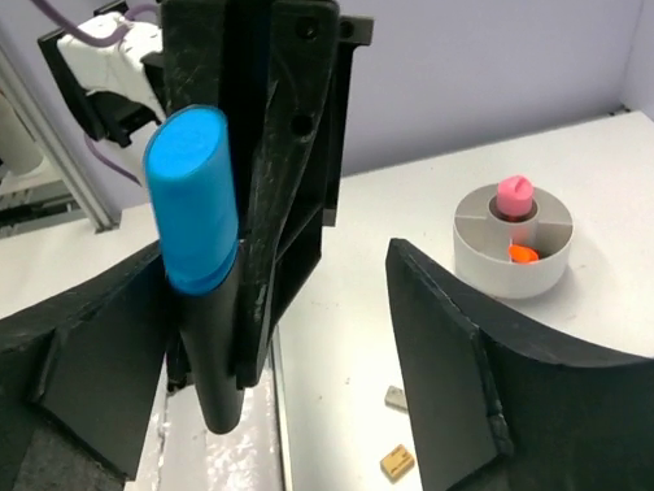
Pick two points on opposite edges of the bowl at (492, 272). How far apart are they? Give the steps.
True size ~ 14.0 cm
Opposite edges: (453, 235), (570, 249)
Apparent size = sqrt((570 - 453)**2 + (249 - 235)**2) = 118 px
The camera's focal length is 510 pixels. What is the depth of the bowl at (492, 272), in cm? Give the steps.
Distance from the camera = focal length * true size / apparent size = 510 * 14.0 / 118 = 60.5 cm
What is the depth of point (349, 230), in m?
0.843
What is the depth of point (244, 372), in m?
0.147
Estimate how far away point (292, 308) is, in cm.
74.9
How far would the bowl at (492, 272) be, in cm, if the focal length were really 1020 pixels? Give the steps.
Distance from the camera = focal length * true size / apparent size = 1020 * 14.0 / 118 = 121.0 cm
